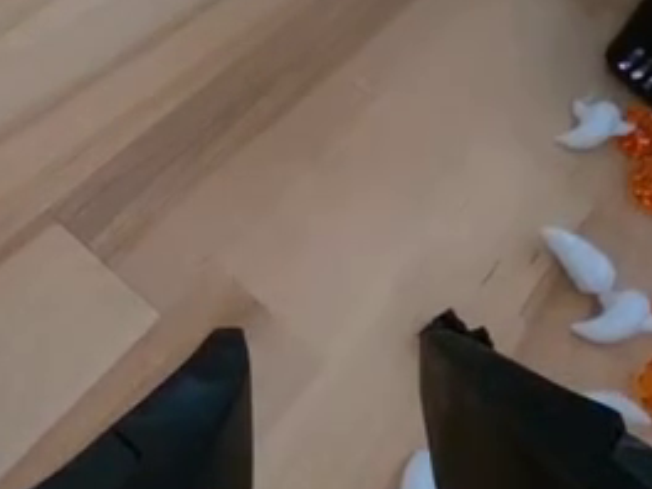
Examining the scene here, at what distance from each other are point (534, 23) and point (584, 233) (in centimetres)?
10.9

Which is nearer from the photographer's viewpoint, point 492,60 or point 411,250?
point 411,250

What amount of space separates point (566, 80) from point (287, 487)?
22.7 cm

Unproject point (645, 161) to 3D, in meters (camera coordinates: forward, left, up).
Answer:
(0.350, -0.136, 0.036)

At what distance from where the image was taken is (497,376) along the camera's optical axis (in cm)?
9.0

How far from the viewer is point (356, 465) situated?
23.4 centimetres

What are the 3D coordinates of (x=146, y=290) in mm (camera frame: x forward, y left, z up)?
(232, 53, -13)

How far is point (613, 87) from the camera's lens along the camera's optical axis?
1.214 ft

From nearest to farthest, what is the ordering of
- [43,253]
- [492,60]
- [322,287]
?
[43,253], [322,287], [492,60]

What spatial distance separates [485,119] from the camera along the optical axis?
1.068ft

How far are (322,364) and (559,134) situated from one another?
0.159 metres

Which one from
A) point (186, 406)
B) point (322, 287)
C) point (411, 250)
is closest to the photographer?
point (186, 406)

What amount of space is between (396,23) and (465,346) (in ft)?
0.832

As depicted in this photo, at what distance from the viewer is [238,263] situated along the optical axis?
249 mm

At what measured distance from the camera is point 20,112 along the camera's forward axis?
0.242m

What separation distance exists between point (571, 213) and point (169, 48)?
0.549ft

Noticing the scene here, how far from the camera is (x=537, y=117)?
338mm

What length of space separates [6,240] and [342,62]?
5.76 inches

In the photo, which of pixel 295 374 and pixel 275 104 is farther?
pixel 275 104

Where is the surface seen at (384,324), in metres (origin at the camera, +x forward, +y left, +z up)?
(0.261, -0.018, -0.026)

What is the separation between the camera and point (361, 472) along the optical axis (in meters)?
0.234

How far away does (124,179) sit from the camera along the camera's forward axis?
0.807ft
